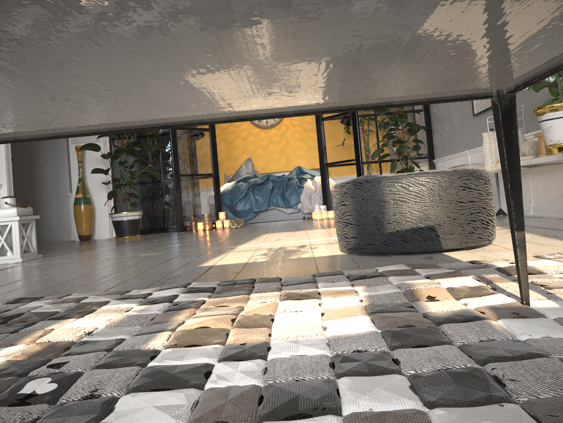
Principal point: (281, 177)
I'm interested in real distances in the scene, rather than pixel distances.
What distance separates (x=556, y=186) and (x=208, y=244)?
7.93 feet

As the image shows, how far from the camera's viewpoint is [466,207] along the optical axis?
199 cm

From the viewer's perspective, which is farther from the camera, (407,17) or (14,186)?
(14,186)

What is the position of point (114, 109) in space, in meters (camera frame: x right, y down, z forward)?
(-0.29, -0.12, 0.85)

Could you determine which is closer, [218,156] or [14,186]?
[14,186]

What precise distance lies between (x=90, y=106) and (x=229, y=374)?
482mm

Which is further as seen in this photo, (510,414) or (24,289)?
(24,289)

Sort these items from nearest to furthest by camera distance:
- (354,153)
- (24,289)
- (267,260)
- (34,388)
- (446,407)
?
(446,407), (34,388), (24,289), (267,260), (354,153)

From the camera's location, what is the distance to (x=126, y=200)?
18.5ft

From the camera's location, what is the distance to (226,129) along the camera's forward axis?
8.73 metres

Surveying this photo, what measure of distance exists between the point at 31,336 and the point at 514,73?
3.65ft

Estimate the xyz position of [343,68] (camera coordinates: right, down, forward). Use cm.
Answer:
(9, -16, 70)

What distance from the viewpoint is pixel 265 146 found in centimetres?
870

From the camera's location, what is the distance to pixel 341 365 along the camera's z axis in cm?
74

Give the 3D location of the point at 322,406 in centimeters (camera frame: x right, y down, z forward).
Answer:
(5, 28, 59)

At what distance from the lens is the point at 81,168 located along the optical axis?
5702 millimetres

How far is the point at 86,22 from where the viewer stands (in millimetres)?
455

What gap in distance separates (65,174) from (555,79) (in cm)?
568

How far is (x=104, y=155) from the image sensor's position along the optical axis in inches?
211

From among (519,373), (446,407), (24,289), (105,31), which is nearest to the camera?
(105,31)

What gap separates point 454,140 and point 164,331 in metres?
4.69

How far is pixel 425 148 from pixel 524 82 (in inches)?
206

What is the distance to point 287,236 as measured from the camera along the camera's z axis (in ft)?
12.1
